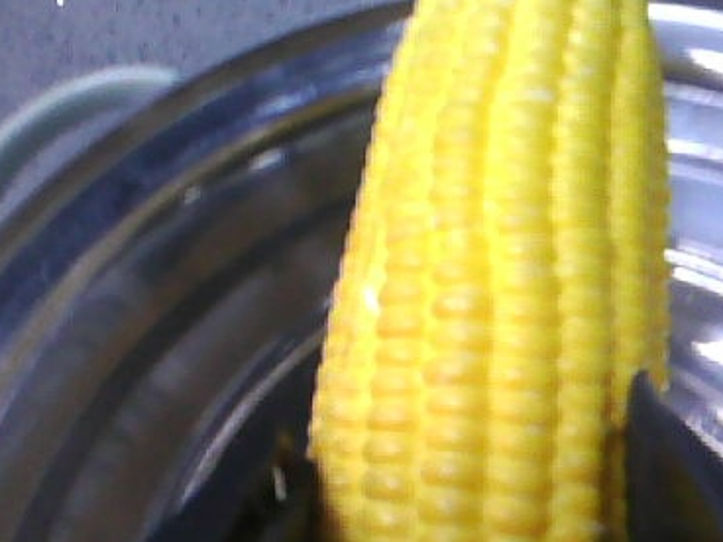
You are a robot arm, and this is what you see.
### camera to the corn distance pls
10.2 centimeters

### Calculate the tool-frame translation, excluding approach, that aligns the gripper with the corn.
right: 0.3 centimeters, up: 2.6 centimeters

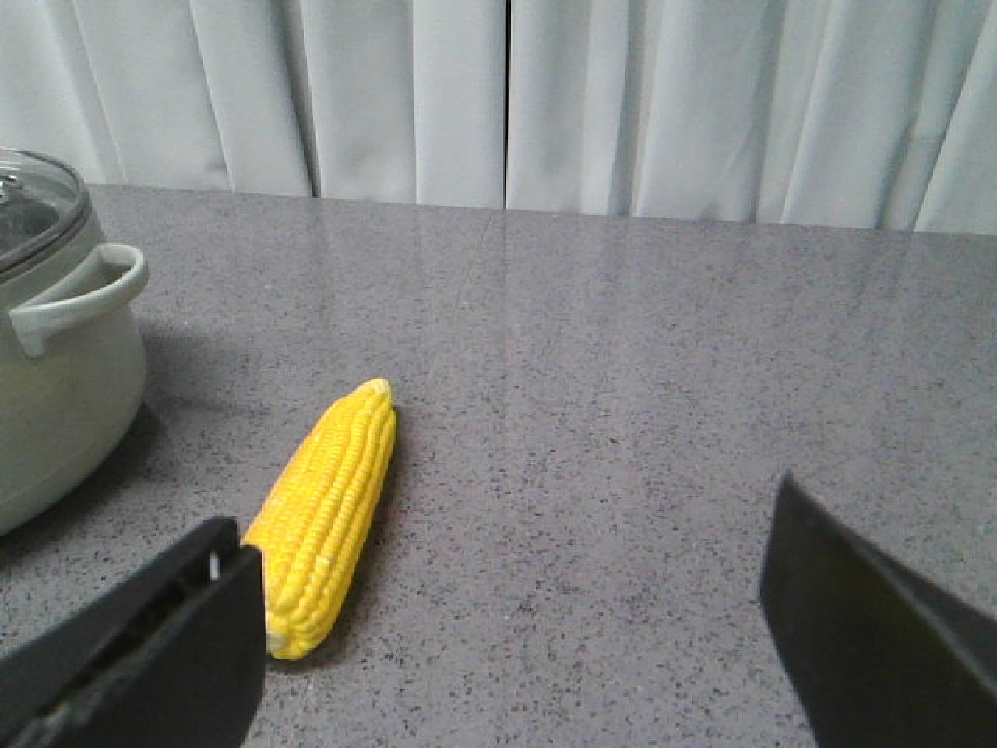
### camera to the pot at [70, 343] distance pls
36.6 centimeters

